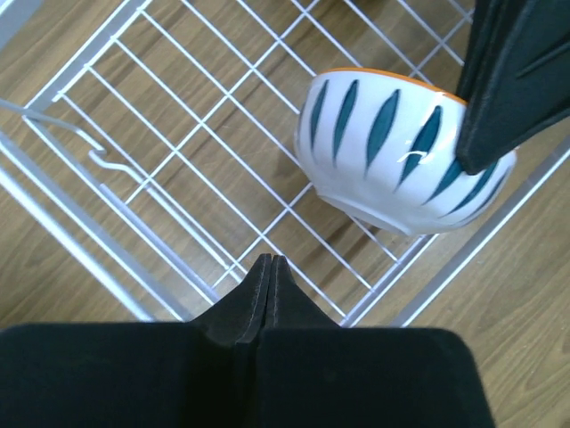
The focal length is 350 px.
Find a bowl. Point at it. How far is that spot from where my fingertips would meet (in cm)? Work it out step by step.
Where the fingertips would meet: pixel (272, 262), depth: about 14.9 cm
Bowl: pixel (377, 133), depth: about 14.2 cm
Ahead = object depth - fingertip depth = 14.2 - 14.9 = -0.7 cm
Right of the fingertips: about 4.3 cm
Down from the fingertips: about -5.3 cm
Straight-line distance = sqrt(ahead^2 + right^2 + down^2) = sqrt((-0.7)^2 + 4.3^2 + (-5.3)^2) = 6.9 cm
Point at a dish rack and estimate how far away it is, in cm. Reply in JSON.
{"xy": [197, 256], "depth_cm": 29.0}
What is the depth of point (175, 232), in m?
0.289
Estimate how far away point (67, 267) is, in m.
0.288
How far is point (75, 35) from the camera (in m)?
0.284
